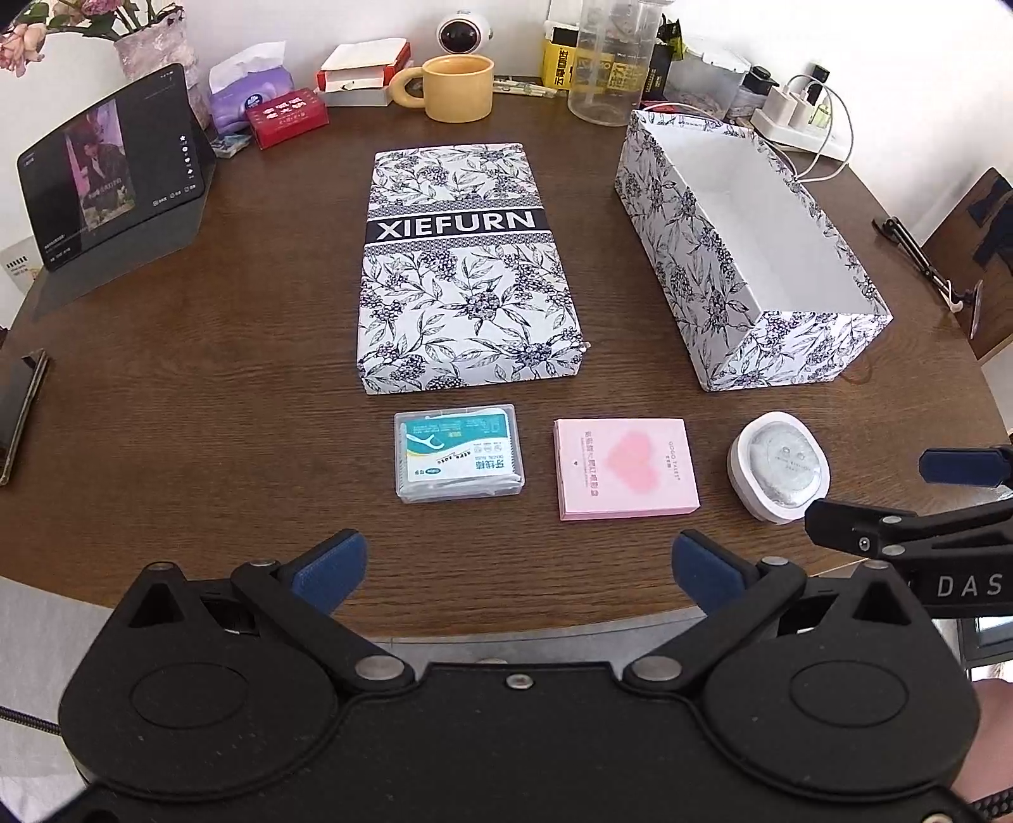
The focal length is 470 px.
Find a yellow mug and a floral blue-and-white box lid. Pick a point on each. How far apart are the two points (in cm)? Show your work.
Yellow mug: at (456, 86), depth ≈ 47.2 cm
Floral blue-and-white box lid: at (469, 266), depth ≈ 34.3 cm
Difference in the image plane ≈ 29.3 cm
Depth difference = 47.2 - 34.3 = 12.9 cm
Total distance = √(difference in the image plane² + depth difference²) = √(29.3² + 12.9²) = 32.0 cm
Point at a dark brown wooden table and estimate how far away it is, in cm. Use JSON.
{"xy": [190, 393], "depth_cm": 31.9}
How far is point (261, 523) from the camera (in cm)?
27.9
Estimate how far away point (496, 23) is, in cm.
53.6
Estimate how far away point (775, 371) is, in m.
0.333
